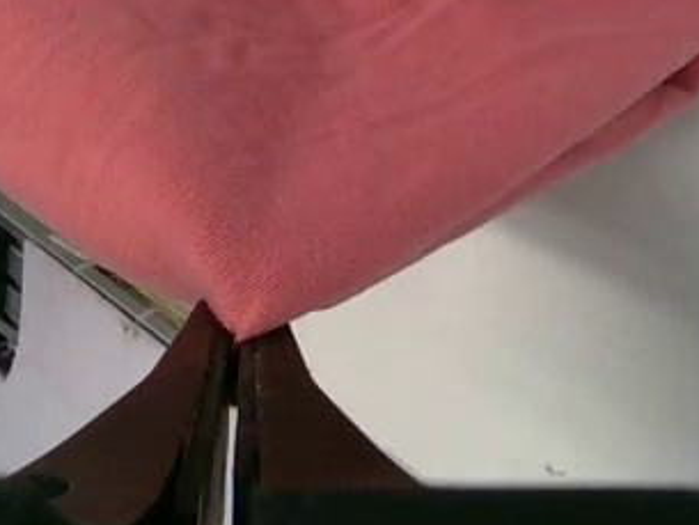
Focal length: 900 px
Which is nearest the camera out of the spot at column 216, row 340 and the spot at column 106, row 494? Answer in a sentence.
The spot at column 106, row 494 sits closer.

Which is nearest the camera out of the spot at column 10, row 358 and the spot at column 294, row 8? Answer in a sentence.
The spot at column 294, row 8 sits closer.

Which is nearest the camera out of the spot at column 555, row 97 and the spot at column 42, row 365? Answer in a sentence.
The spot at column 555, row 97 sits closer.

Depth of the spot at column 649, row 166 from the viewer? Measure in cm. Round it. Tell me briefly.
About 30 centimeters.

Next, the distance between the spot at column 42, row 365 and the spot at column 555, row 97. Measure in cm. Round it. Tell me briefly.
Close to 44 centimeters.

